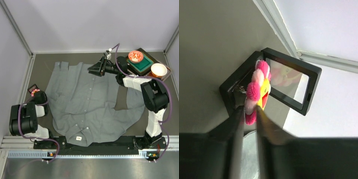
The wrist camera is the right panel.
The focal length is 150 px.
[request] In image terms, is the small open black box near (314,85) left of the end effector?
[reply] No
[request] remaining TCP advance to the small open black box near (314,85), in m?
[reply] 0.008
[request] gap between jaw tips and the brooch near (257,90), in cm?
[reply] 2.9
